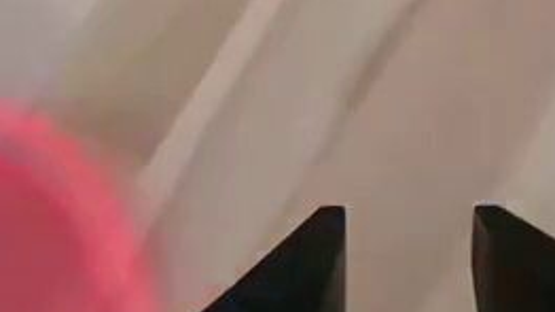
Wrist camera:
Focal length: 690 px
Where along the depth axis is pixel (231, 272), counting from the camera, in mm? around 200 mm
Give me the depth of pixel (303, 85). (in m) around 0.199 m
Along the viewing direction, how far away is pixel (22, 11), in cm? around 23.0 cm
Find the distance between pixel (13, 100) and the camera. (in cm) around 22.7 cm
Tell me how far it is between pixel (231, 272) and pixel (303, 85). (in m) around 0.057 m
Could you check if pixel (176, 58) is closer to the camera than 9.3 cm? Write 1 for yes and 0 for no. 0
